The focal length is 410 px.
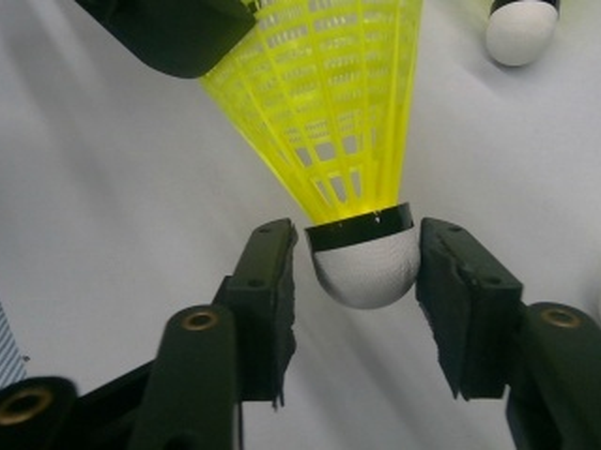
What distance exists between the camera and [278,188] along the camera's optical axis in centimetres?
16.9

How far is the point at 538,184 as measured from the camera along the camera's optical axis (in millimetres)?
152

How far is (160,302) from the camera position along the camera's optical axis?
0.519ft

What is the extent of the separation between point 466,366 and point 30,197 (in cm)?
19.4

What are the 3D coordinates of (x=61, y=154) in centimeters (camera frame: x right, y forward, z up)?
(-11.1, 19.5, 3.3)

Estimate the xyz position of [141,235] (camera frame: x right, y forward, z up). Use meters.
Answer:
(-0.065, 0.171, -0.004)

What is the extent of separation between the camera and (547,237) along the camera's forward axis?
14.3cm

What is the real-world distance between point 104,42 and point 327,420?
0.21 m

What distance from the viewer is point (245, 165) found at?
6.93 inches

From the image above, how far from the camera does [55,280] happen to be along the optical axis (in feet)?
0.56

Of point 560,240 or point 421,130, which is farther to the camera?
point 421,130

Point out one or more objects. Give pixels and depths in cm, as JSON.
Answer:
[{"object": "cork", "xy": [367, 272], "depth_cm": 7.7}]

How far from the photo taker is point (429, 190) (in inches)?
6.23

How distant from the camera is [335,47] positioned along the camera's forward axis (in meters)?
0.07

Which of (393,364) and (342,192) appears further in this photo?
(393,364)

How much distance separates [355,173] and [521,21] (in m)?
0.13

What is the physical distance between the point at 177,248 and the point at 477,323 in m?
0.13

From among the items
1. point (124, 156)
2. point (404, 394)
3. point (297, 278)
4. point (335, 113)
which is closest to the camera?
point (335, 113)
